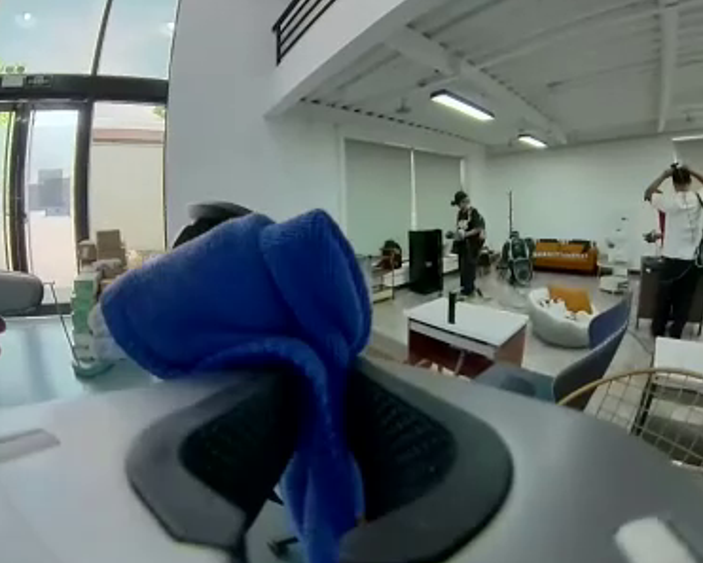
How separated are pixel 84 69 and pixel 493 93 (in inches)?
189.58

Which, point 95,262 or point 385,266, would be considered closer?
point 95,262

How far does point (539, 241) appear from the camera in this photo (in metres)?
5.26

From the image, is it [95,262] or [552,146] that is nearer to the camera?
[95,262]

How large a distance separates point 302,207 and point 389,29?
2408 millimetres

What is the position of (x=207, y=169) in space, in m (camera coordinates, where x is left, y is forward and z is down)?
(1.624, 2.800, -1.210)

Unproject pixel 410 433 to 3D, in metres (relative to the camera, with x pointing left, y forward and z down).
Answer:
(-0.017, 0.080, 0.044)

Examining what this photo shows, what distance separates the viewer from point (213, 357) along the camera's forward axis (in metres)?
0.09

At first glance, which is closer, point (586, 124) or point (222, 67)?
point (222, 67)

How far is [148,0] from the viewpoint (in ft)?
6.37

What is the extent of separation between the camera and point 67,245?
2362mm

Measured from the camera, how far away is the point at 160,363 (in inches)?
3.49

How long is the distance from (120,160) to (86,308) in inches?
74.02

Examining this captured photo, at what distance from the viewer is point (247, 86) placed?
276.3 cm

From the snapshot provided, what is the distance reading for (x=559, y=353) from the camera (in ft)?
8.05

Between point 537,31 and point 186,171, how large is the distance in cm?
370.0

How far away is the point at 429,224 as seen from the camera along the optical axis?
16.817 feet
